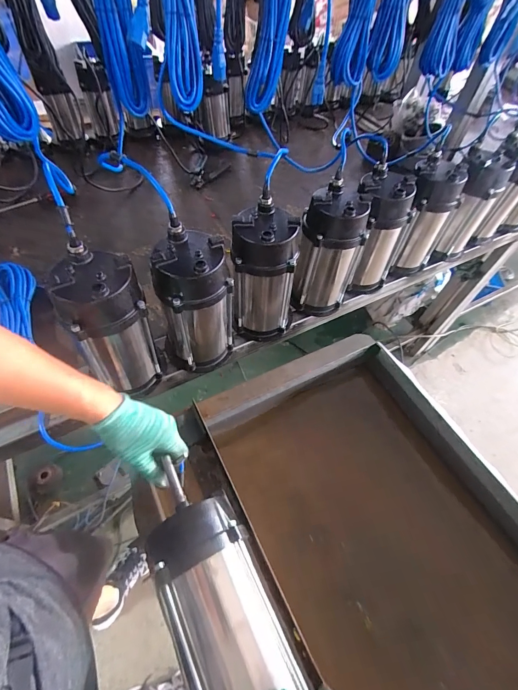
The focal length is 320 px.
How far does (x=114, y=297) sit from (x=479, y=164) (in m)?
0.808

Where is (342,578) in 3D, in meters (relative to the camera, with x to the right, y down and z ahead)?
(0.162, 0.455, 0.630)

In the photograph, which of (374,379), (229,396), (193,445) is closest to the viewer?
(193,445)

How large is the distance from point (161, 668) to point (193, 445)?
87.5 centimetres

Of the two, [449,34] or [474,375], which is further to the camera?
[474,375]

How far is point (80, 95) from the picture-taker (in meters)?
0.981

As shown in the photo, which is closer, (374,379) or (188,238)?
(188,238)

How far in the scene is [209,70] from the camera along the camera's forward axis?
1.055m

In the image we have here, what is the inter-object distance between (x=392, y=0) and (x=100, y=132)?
0.944 m

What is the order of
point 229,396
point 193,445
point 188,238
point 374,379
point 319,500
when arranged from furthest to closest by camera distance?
point 374,379, point 319,500, point 229,396, point 193,445, point 188,238

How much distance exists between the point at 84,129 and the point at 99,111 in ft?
0.441

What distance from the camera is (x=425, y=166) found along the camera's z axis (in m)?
0.690

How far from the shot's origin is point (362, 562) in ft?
2.150

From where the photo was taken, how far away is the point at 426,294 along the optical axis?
4.816 feet

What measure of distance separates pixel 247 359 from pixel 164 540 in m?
1.219

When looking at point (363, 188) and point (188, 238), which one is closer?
point (188, 238)

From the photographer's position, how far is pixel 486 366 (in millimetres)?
1621

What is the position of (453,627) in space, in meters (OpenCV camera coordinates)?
(0.356, 0.519, 0.595)

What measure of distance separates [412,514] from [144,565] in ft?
2.827

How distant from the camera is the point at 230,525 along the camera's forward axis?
16.16 inches

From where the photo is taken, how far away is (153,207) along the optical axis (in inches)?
38.67

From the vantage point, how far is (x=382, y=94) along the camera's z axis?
143.6 centimetres

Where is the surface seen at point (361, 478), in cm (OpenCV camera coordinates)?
(23.5, 30.8, 74.4)
